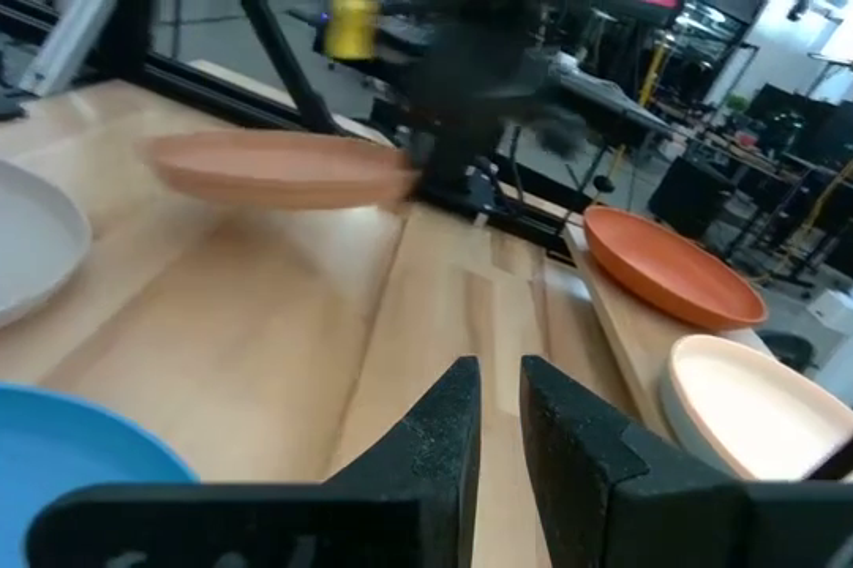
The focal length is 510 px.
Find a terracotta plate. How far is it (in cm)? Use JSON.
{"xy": [686, 267], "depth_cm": 56.7}
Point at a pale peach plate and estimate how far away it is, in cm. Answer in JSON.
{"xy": [755, 418], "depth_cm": 35.5}
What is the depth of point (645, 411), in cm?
33.8
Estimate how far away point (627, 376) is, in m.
0.368
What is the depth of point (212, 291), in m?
0.327
